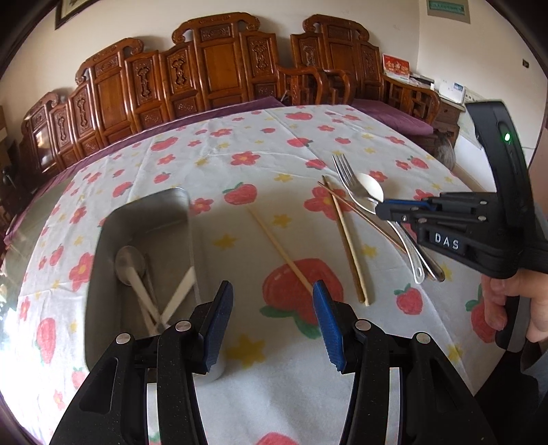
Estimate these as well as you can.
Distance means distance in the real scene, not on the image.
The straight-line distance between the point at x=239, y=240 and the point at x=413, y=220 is 7.2 inches.
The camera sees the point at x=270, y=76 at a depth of 39.7 inches.
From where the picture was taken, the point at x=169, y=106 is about 37.7 inches away.
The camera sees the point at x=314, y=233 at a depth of 9.6 inches.
